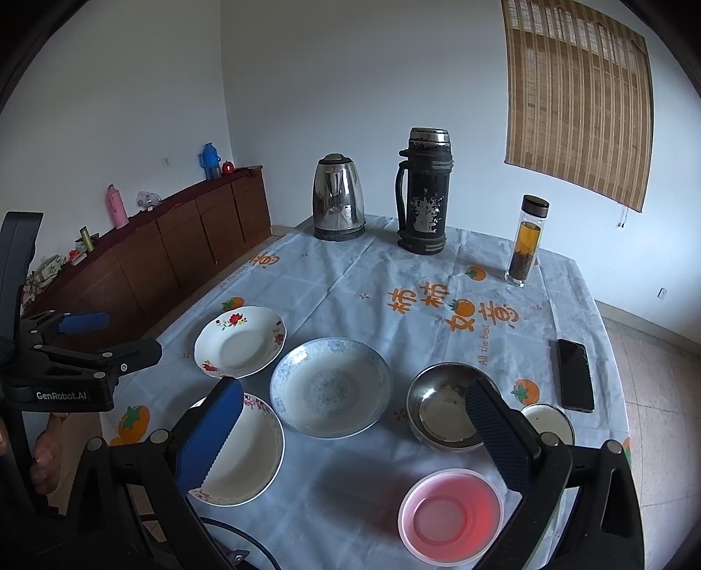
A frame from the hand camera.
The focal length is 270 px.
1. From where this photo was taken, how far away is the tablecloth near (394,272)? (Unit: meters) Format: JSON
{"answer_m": 0.635}
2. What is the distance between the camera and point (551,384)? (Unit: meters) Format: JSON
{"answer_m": 0.357}
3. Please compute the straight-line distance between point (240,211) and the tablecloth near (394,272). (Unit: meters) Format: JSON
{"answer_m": 2.157}
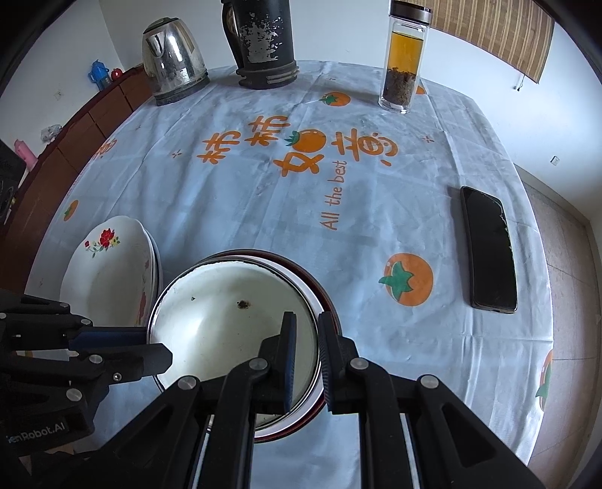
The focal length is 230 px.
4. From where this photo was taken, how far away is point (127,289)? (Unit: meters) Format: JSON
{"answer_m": 0.194}
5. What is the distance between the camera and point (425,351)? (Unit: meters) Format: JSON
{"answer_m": 0.174}
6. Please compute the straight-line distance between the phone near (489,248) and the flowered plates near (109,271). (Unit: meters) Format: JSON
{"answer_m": 0.448}
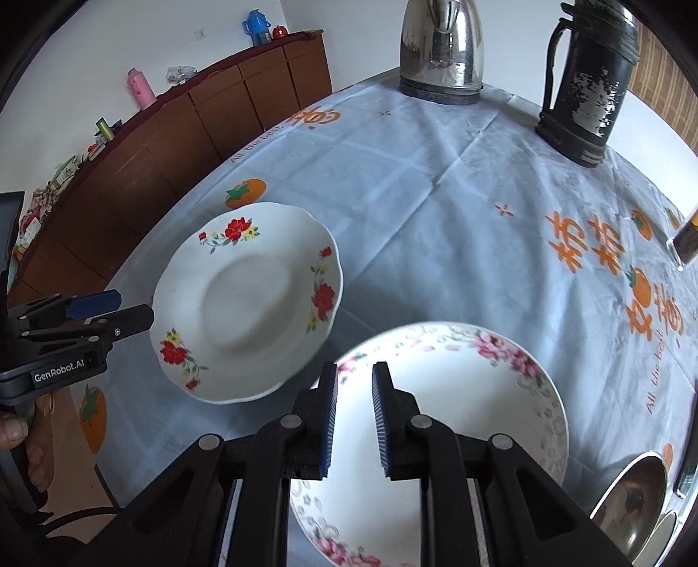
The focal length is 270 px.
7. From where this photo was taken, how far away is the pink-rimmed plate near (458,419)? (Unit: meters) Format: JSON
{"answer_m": 0.157}
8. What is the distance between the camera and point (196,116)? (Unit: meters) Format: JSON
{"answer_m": 1.199}
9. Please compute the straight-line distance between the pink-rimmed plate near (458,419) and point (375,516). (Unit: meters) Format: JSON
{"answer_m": 0.087}
